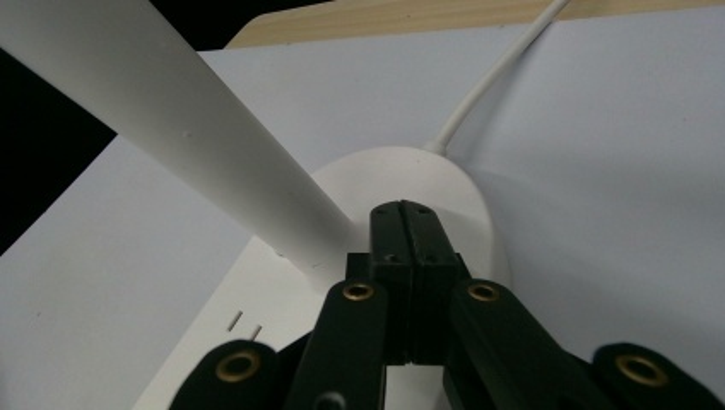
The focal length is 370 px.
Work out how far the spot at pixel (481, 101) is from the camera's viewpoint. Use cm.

Around 18.1 cm.

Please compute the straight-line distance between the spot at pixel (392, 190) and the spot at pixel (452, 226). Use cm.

Close to 2.8 cm.

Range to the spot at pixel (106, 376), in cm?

I'd estimate 20.1 cm.

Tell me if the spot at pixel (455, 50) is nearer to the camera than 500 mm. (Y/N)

Y

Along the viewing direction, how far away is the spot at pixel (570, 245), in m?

Roughly 0.124 m from the viewpoint.

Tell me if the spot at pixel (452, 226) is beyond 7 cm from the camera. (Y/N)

Y

